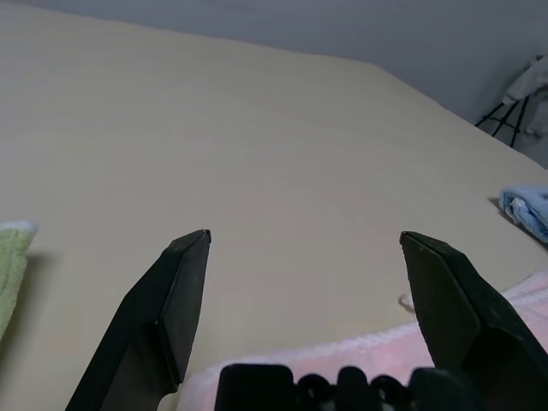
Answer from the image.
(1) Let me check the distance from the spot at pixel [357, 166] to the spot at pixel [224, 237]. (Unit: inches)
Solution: Approx. 9.9in.
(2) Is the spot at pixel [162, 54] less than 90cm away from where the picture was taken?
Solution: Yep.
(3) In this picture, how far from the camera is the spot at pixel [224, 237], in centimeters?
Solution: Approx. 29.4cm.
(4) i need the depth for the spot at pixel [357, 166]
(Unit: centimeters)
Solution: Approx. 47.1cm.
